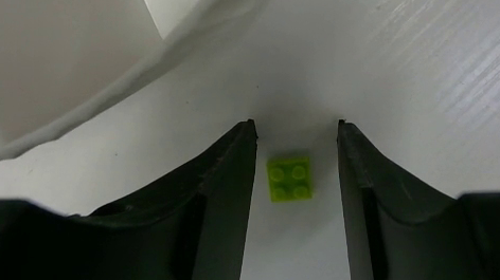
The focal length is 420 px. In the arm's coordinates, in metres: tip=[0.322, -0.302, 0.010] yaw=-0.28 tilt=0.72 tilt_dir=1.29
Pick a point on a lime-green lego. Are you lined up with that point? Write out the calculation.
Lime-green lego: at (289, 174)
Spot straight below the gripper: (294, 130)
Offset right in the picture ≈ -0.002 m
Offset up in the picture ≈ -0.017 m
Picture right, in the arm's axes = (cos(yaw), sin(yaw)) = (cos(-0.28), sin(-0.28)) = (0.961, -0.276)
Picture up, in the arm's axes = (-sin(yaw), cos(yaw)) = (0.276, 0.961)
Move = offset right * picture right + offset up * picture up = -0.002 * (0.961, -0.276) + (-0.017) * (0.276, 0.961) = (-0.007, -0.016) m
Goal = tip + move = (0.322, -0.302) + (-0.007, -0.016) = (0.315, -0.318) m
Distance to move = sqrt((-0.007)^2 + (-0.016)^2) = 0.017 m
Lined up (within 0.02 m)? 0.017 < 0.02, so yes
